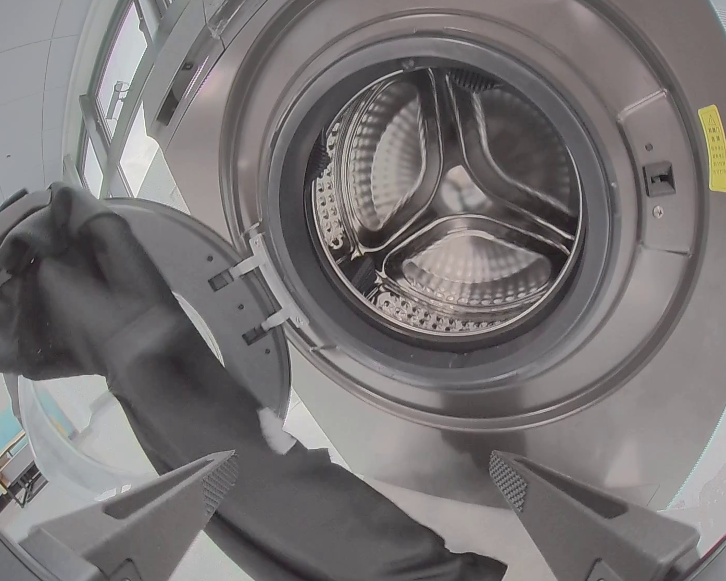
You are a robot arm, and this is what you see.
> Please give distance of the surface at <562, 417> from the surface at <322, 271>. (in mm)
roughly 327 mm
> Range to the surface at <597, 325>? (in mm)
Somewhere near 174 mm.
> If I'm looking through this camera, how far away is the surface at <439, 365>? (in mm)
Close to 289 mm.
